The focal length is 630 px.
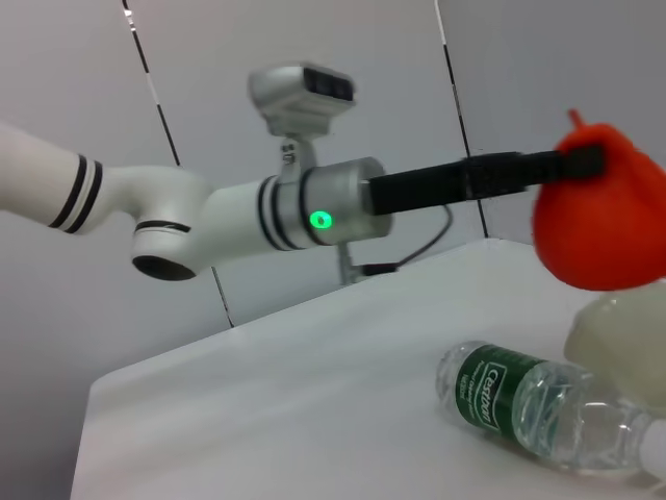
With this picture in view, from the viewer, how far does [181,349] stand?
0.820 metres

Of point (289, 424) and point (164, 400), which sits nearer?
point (289, 424)

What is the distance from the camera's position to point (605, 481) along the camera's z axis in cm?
37.6

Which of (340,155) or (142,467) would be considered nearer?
(142,467)

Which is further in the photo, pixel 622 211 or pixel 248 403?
pixel 248 403

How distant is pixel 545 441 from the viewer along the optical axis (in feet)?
1.253

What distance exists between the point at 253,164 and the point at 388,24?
266 mm

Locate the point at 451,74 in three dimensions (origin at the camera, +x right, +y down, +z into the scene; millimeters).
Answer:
(158, -252, 903)

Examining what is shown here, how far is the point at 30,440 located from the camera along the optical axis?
82.9 cm

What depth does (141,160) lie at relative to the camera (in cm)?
81.6

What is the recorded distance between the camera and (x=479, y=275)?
793 millimetres

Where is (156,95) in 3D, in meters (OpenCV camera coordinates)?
(-0.232, -0.197, 0.802)

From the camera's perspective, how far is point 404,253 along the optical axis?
93.4 cm

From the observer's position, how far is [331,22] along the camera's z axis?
0.843m

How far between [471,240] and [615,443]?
2.019 ft

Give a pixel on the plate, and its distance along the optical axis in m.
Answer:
[623, 331], 0.472 m

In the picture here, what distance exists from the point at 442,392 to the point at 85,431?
0.392 m

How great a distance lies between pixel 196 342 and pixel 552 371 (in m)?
0.545
